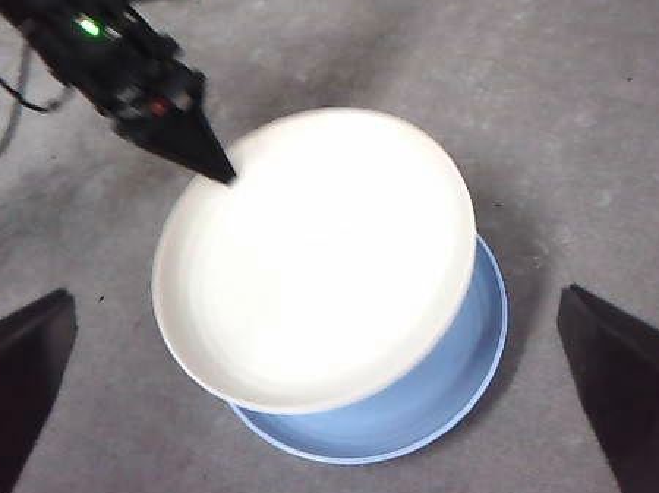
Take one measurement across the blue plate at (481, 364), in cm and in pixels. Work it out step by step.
Actual size ~ 16.0 cm
Edge pixels: (289, 451), (509, 307)
Size in the image = sqrt((509 - 289)**2 + (451 - 307)**2) = 263 px
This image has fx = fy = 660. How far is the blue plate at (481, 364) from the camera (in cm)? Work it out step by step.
Distance = focal length * actual size / size in the image = 660 * 16.0 / 263 = 40.2 cm
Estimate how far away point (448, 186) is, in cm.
37.9
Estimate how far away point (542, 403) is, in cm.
40.0
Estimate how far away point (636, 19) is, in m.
0.59
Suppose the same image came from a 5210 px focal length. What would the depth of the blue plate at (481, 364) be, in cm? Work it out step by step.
Distance = focal length * actual size / size in the image = 5210 * 16.0 / 263 = 317.0 cm
